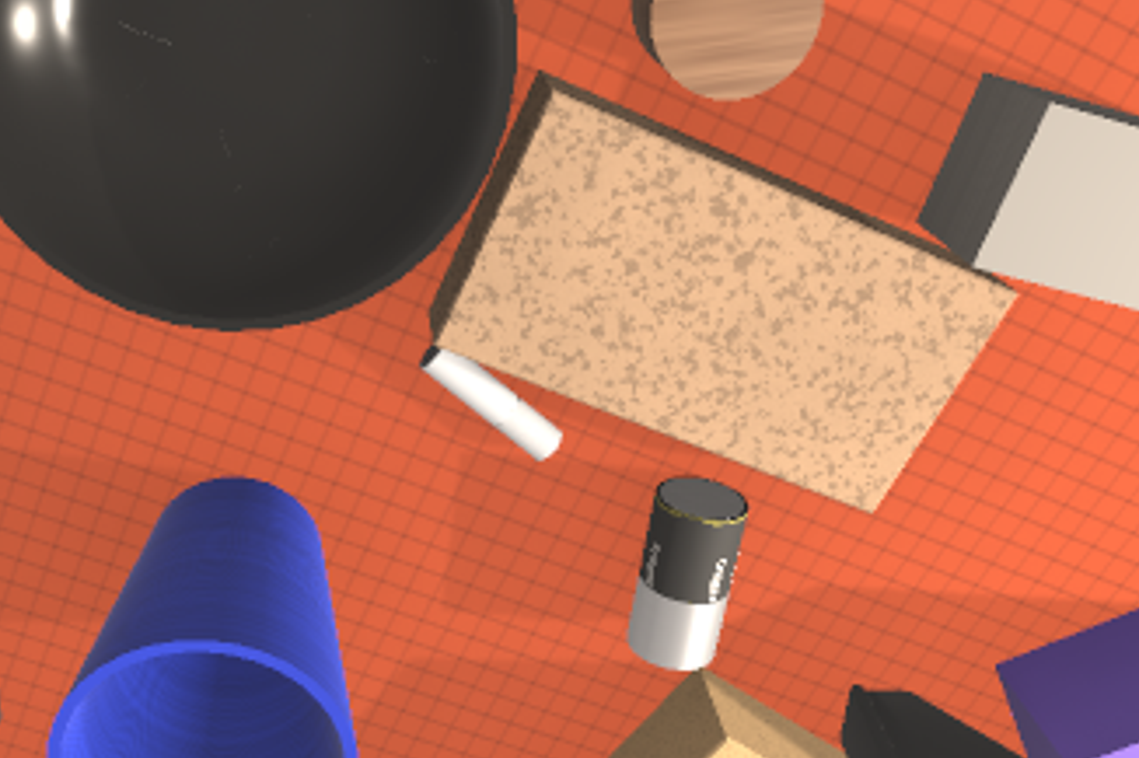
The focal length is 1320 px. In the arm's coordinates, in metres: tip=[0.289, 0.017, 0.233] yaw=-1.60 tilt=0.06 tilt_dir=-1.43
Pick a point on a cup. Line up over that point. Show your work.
Cup: pixel (211, 724)
Where the gripper would land: (379, 126)
Gap right in the image ≈ -0.044 m
Gap up in the image ≈ -0.152 m
Image right, in the arm's axes = (cos(yaw), sin(yaw)) = (cos(-1.60), sin(-1.60)) = (-0.029, -1.000)
Image up, in the arm's axes = (-sin(yaw), cos(yaw)) = (1.000, -0.029)
Move = gap right · image right + gap up · image up = -0.044 · (-0.029, -1.000) + (-0.152) · (1.000, -0.029) = (-0.151, 0.048) m
Goal = tip + move = (0.289, 0.017) + (-0.151, 0.048) = (0.138, 0.065) m
Length of the move = √((-0.151)² + 0.048²) = 0.158 m
Already lined up (within 0.02 m)? 0.158 ≥ 0.02, so no
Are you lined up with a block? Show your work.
Block: pixel (1084, 197)
Where the gripper would land: (379, 126)
Gap right in the image ≈ 0.165 m
Gap up in the image ≈ -0.008 m
Image right, in the arm's axes = (cos(yaw), sin(yaw)) = (cos(-1.60), sin(-1.60)) = (-0.029, -1.000)
Image up, in the arm's axes = (-sin(yaw), cos(yaw)) = (1.000, -0.029)
Move = gap right · image right + gap up · image up = 0.165 · (-0.029, -1.000) + (-0.008) · (1.000, -0.029) = (-0.013, -0.165) m
Goal = tip + move = (0.289, 0.017) + (-0.013, -0.165) = (0.276, -0.148) m
Length of the move = √((-0.013)² + (-0.165)²) = 0.166 m
Lined up (within 0.02 m)? 0.166 ≥ 0.02, so no
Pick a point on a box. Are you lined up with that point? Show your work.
Box: pixel (711, 298)
Where the gripper would land: (379, 126)
Gap right in the image ≈ 0.083 m
Gap up in the image ≈ -0.038 m
Image right, in the arm's axes = (cos(yaw), sin(yaw)) = (cos(-1.60), sin(-1.60)) = (-0.029, -1.000)
Image up, in the arm's axes = (-sin(yaw), cos(yaw)) = (1.000, -0.029)
Move = gap right · image right + gap up · image up = 0.083 · (-0.029, -1.000) + (-0.038) · (1.000, -0.029) = (-0.040, -0.082) m
Goal = tip + move = (0.289, 0.017) + (-0.040, -0.082) = (0.249, -0.065) m
Length of the move = √((-0.040)² + (-0.082)²) = 0.091 m
Lined up (within 0.02 m)? 0.091 ≥ 0.02, so no
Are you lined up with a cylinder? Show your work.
Cylinder: pixel (728, 1)
Where the gripper would land: (379, 126)
Gap right in the image ≈ 0.078 m
Gap up in the image ≈ 0.032 m
Image right, in the arm's axes = (cos(yaw), sin(yaw)) = (cos(-1.60), sin(-1.60)) = (-0.029, -1.000)
Image up, in the arm's axes = (-sin(yaw), cos(yaw)) = (1.000, -0.029)
Move = gap right · image right + gap up · image up = 0.078 · (-0.029, -1.000) + 0.032 · (1.000, -0.029) = (0.030, -0.079) m
Goal = tip + move = (0.289, 0.017) + (0.030, -0.079) = (0.319, -0.062) m
Length of the move = √(0.030² + (-0.079)²) = 0.085 m
Lined up (within 0.02 m)? 0.085 ≥ 0.02, so no
